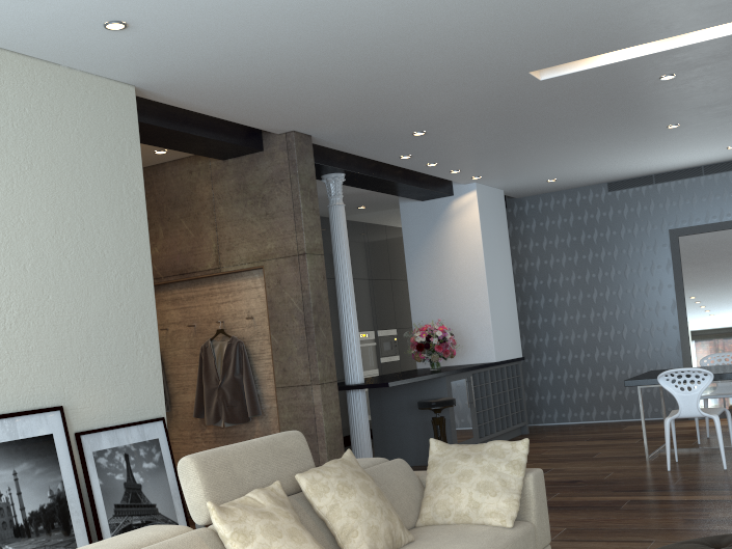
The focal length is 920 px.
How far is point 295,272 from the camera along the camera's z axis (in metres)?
7.14

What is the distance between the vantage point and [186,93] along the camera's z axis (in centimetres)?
588

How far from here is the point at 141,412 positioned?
5.26m

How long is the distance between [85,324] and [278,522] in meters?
2.14

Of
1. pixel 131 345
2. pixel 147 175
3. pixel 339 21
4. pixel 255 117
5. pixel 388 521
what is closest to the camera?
pixel 388 521

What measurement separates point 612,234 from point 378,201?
299 centimetres

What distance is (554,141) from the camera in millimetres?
8744

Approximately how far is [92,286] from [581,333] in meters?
8.02

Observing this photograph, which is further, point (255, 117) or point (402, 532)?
point (255, 117)

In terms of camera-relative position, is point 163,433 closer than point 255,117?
Yes

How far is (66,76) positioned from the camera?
16.7 ft

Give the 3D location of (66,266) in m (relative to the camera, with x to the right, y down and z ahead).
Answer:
(-1.61, -0.04, 4.91)

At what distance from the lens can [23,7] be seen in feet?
13.9

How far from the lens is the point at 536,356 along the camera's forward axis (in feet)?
39.7

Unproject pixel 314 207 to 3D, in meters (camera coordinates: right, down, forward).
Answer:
(-0.41, -0.53, 7.29)

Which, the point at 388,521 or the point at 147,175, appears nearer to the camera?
the point at 388,521

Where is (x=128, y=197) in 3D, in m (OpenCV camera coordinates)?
(-1.40, -0.45, 5.41)

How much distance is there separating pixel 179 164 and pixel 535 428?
623 cm

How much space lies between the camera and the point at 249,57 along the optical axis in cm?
532

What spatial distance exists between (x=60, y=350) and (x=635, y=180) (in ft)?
27.9

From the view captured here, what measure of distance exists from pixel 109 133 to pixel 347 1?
5.44 feet

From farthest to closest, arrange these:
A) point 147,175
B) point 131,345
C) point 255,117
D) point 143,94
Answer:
point 147,175
point 255,117
point 143,94
point 131,345

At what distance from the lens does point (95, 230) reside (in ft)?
16.8
